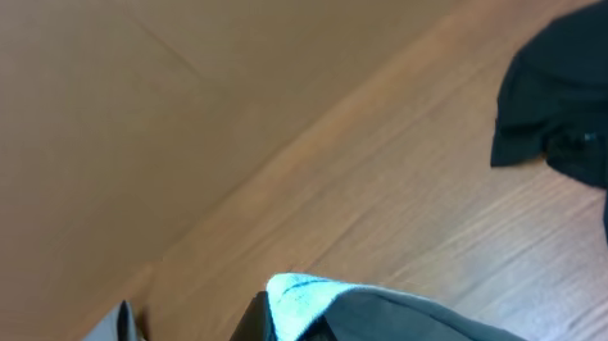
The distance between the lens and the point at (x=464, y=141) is 65.4 centimeters.
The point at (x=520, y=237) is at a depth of 54.7 centimeters.
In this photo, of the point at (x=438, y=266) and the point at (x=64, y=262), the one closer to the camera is the point at (x=438, y=266).
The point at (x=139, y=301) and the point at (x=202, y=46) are 59.6 centimeters apart.
